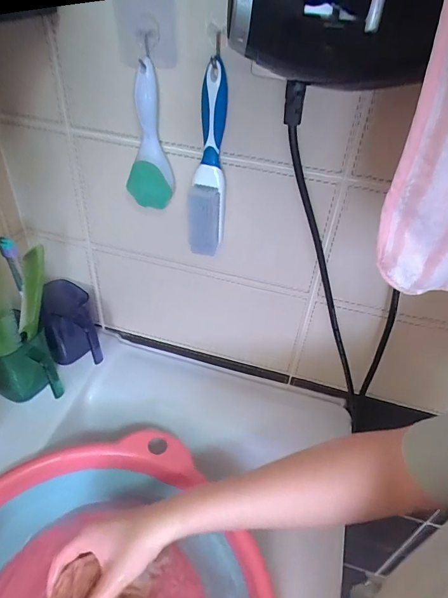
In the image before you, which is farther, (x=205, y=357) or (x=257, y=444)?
(x=205, y=357)

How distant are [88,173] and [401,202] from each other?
1.228 ft

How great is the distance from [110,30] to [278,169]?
0.656 ft

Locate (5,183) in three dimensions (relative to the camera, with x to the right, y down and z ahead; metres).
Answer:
(-0.276, -0.146, 0.509)

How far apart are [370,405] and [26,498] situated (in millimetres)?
457

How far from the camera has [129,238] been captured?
0.518 m

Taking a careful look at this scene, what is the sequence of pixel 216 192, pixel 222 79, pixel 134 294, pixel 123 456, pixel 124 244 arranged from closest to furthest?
1. pixel 222 79
2. pixel 216 192
3. pixel 123 456
4. pixel 124 244
5. pixel 134 294

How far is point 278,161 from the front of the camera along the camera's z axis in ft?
1.298

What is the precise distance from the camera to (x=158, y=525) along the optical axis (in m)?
0.370

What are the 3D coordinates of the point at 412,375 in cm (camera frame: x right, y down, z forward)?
(24.2, 9.8, 51.8)

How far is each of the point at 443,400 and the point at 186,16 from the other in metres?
0.531

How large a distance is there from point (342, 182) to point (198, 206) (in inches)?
5.62

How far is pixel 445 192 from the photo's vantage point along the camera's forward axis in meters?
0.200

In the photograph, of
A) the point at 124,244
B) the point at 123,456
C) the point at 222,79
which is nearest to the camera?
the point at 222,79

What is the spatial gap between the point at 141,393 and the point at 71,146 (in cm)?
33.6

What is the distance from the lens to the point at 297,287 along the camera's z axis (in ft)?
1.653

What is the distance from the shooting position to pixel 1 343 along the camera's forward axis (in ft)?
1.704

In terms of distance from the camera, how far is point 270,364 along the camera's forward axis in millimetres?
593

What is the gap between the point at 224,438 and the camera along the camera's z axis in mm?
548

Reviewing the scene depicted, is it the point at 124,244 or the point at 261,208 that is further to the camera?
the point at 124,244

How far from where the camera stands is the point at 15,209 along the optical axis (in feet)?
1.762

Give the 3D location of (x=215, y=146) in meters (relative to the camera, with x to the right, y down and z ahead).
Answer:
(-0.008, -0.149, 0.396)
